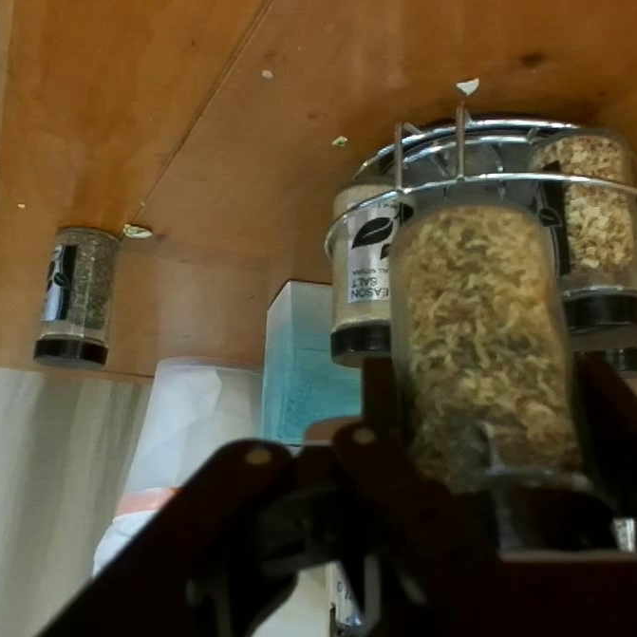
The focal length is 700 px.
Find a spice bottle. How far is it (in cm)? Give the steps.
Location: (69, 346)
Edges: (68, 366), (84, 228)
Size in the image = √((84 − 68)² + (366 − 228)²) = 139 px
Actual size ≈ 9.4 cm
Depth = focal length × actual size ÷ size in the image = 700 × 9.4 ÷ 139 = 47.3 cm
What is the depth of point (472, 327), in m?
0.15
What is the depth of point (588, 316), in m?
0.28
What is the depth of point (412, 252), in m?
0.17
